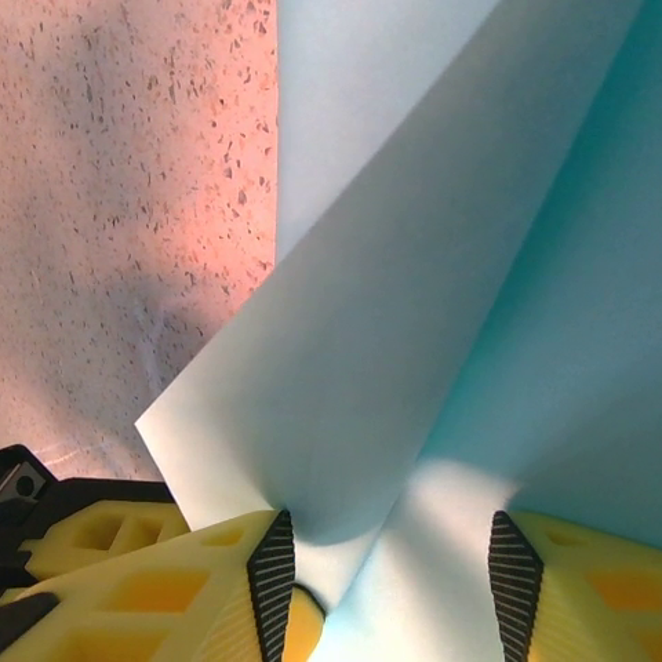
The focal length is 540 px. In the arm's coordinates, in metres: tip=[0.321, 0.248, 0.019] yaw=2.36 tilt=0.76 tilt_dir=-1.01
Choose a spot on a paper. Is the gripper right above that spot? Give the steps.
Paper: at (305, 410)
Where the gripper would land: (440, 503)
Gap right in the image: about -0.015 m
Gap up in the image: about 0.021 m
Image right, in the arm's axes = (cos(yaw), sin(yaw)) = (cos(2.36), sin(2.36)) = (-0.710, 0.704)
Image up, in the arm's axes = (-sin(yaw), cos(yaw)) = (-0.704, -0.710)
Move = gap right * image right + gap up * image up = -0.015 * (-0.710, 0.704) + 0.021 * (-0.704, -0.710) = (-0.004, -0.025) m
Target = tip + move = (0.321, 0.248) + (-0.004, -0.025) = (0.317, 0.223) m
Distance to move = sqrt((-0.004)^2 + (-0.025)^2) = 0.025 m
Lined up (within 0.02 m)? 0.025 >= 0.02, so no
